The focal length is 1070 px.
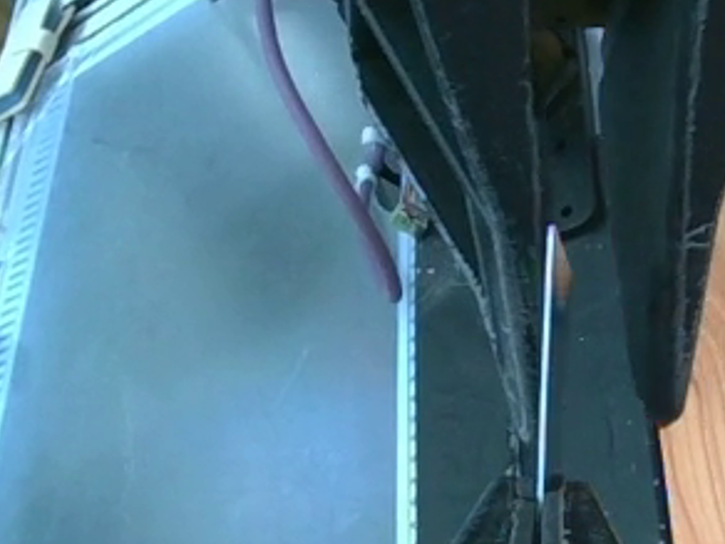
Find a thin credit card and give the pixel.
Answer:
[547, 344]

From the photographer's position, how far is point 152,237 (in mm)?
737

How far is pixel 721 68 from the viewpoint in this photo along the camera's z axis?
0.501 ft

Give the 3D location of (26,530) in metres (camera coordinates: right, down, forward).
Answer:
(-0.202, 0.159, 0.676)

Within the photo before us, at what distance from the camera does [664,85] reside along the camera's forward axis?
0.164 m

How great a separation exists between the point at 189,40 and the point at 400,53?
2.221 feet

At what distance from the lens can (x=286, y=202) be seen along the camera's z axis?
654 millimetres

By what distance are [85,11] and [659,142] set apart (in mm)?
890

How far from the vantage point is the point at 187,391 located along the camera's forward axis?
0.632 m

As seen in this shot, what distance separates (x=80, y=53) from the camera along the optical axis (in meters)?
0.942

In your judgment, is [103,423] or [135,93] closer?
[103,423]

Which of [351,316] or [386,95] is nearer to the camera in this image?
[386,95]

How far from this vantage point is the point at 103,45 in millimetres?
924

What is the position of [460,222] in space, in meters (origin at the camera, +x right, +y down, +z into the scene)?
(0.018, -0.009, 0.190)

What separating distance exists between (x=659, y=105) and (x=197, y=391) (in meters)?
0.491

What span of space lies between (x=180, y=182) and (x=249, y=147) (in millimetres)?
64

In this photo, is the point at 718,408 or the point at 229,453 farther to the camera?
the point at 229,453

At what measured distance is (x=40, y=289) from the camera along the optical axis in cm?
80.3
